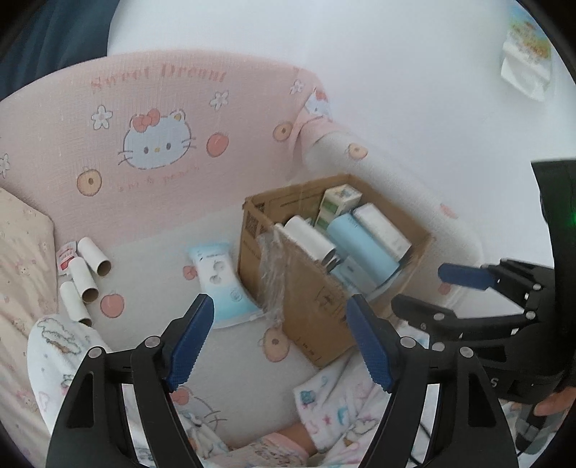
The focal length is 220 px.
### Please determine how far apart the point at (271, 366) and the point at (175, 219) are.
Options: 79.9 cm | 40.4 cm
40.4 cm

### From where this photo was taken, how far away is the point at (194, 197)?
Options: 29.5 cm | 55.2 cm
55.2 cm

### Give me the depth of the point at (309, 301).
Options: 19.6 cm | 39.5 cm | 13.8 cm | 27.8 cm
27.8 cm

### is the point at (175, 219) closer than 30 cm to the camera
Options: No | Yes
No

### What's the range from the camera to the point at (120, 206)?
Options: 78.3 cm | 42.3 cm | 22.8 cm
42.3 cm

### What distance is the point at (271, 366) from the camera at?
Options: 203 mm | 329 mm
329 mm

